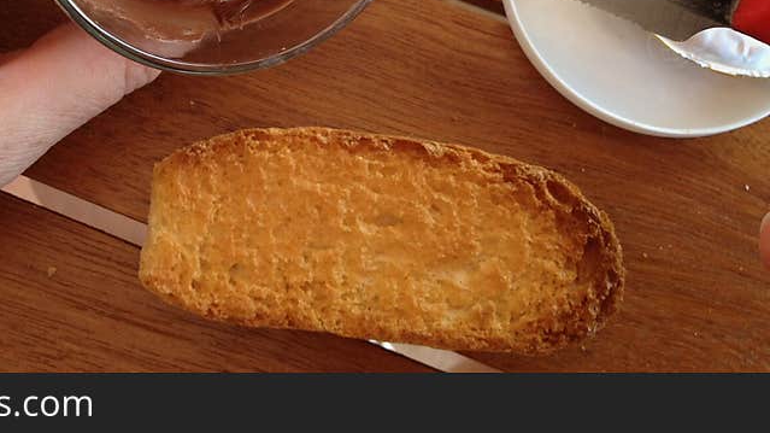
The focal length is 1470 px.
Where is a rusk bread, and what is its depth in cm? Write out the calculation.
Position in the image: (378, 240)
Edge pixels: (151, 215), (621, 269)
Apparent span = sqrt((621 - 151)**2 + (269 - 215)**2) = 473 px
Physical span ~ 9.8 cm
Distance = focal length * physical span / apparent span = 1470 * 9.8 / 473 = 30.5 cm
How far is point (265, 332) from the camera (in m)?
0.31
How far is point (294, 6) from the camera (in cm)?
27.7
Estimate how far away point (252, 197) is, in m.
0.31
